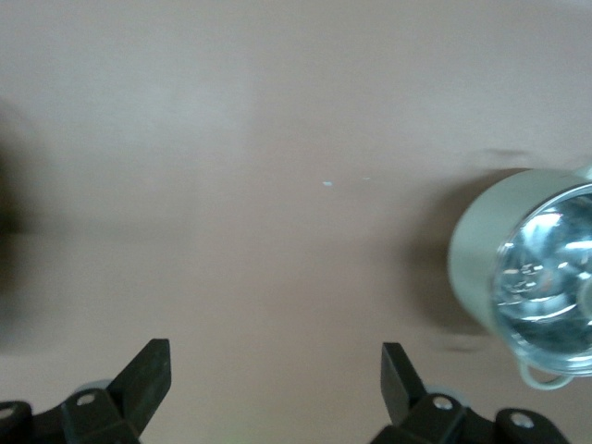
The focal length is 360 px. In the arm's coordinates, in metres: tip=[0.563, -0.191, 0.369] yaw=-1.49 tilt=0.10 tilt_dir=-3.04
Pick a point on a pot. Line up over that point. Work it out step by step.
Pot: pixel (472, 260)
Where the gripper would land: (291, 219)
Gap right in the image ≈ 0.231 m
Gap up in the image ≈ -0.042 m
Image right, in the arm's axes = (cos(yaw), sin(yaw)) = (cos(-1.49), sin(-1.49)) = (0.081, -0.997)
Image up, in the arm's axes = (-sin(yaw), cos(yaw)) = (0.997, 0.081)
Move = gap right · image right + gap up · image up = 0.231 · (0.081, -0.997) + (-0.042) · (0.997, 0.081) = (-0.023, -0.234) m
Target = tip + move = (0.563, -0.191) + (-0.023, -0.234) = (0.540, -0.425) m
Distance to move = √((-0.023)² + (-0.234)²) = 0.235 m
Lined up before the move (within 0.02 m)? 0.235 ≥ 0.02, so no
